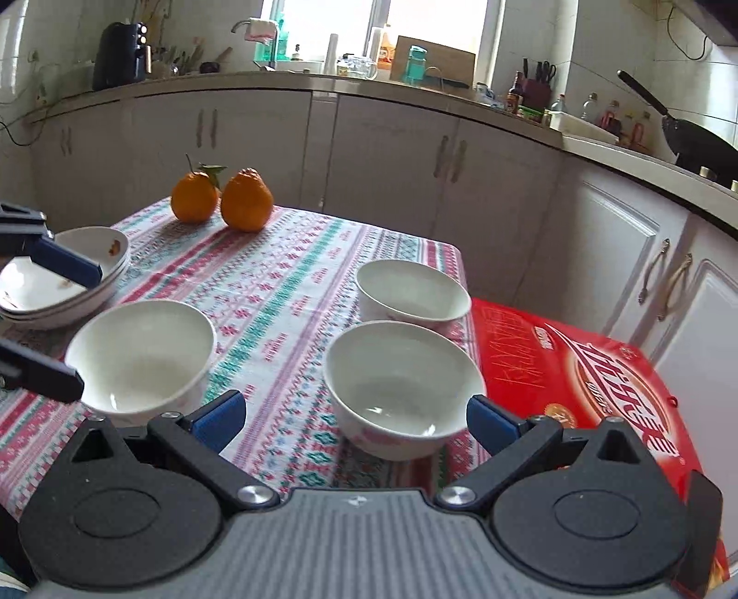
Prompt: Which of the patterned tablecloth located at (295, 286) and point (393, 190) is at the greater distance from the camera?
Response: point (393, 190)

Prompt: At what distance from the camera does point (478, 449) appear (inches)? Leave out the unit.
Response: 9.2

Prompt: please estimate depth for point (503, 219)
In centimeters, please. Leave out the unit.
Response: 106.6

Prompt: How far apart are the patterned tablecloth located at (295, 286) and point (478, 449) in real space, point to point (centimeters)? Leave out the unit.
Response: 25.9

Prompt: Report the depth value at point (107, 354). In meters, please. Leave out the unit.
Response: 0.203

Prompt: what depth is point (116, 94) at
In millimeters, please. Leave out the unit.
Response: 894

